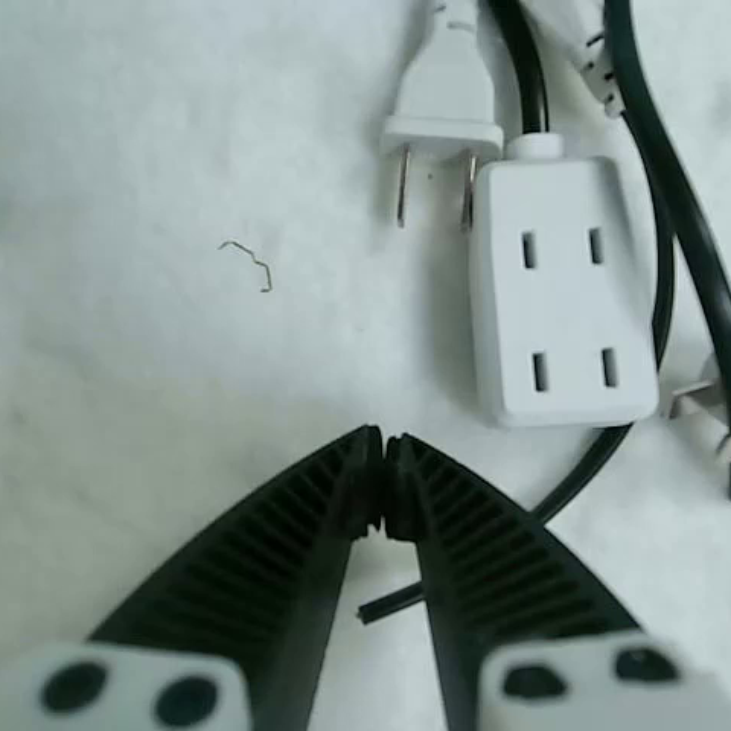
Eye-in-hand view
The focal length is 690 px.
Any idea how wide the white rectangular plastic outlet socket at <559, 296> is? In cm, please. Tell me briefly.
It measures about 3.1 centimetres.
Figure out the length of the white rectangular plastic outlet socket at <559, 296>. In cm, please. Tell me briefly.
4.9 centimetres end to end.
